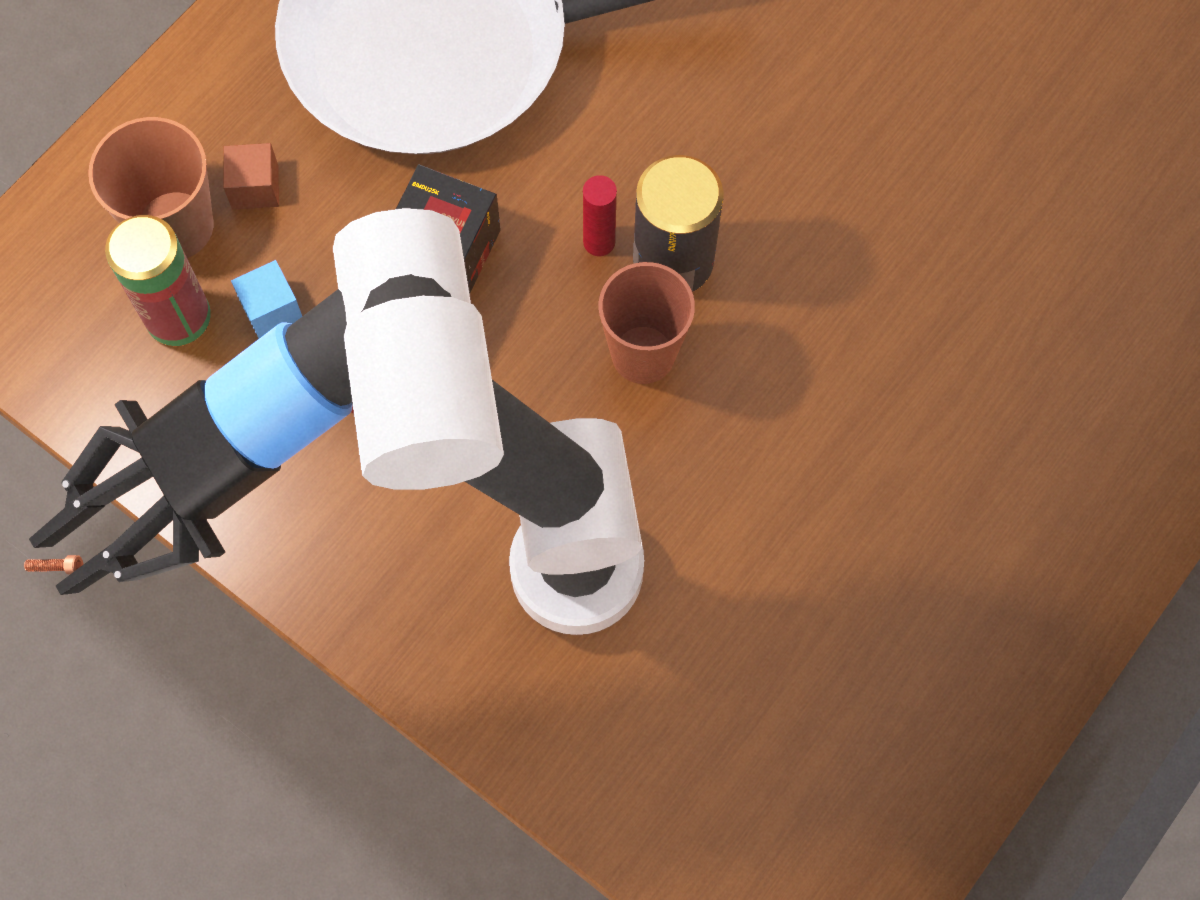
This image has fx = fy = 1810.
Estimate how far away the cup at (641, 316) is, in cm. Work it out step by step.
Physical size ≈ 9.1 cm
Endpoints: (618, 371), (663, 266)
Apparent size = √((663 - 618)² + (371 - 266)²) = 114 px
Distance from the camera = focal length · physical size / apparent size = 1810 · 9.1 / 114 = 144.5 cm
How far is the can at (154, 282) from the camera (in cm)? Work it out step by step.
Physical size ≈ 5.1 cm
Endpoints: (128, 295), (190, 265)
Apparent size = √((190 - 128)² + (295 - 265)²) = 69 px
Distance from the camera = focal length · physical size / apparent size = 1810 · 5.1 / 69 = 133.8 cm
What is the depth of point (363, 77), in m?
1.53
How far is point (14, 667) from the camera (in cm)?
200.3
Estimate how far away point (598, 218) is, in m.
1.42
